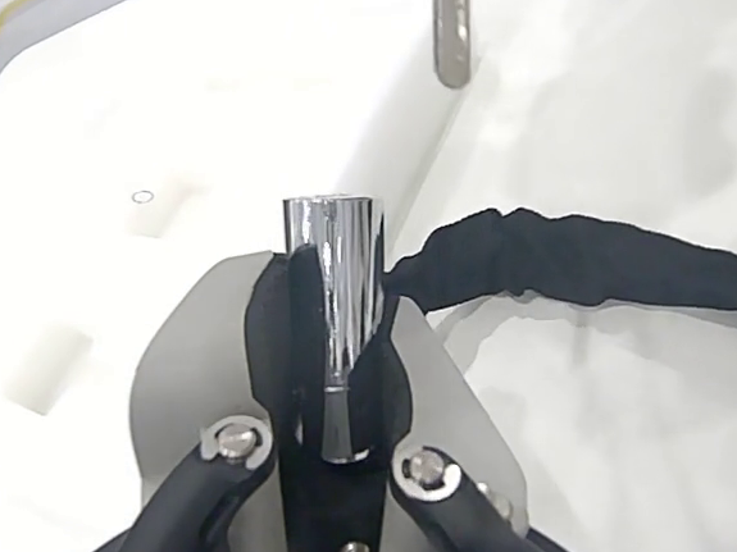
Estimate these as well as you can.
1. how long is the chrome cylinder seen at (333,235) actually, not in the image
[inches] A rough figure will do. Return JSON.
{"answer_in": 2}
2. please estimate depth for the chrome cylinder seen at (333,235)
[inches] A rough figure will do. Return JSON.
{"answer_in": 4}
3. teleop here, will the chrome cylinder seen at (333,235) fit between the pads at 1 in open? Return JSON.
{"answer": true}
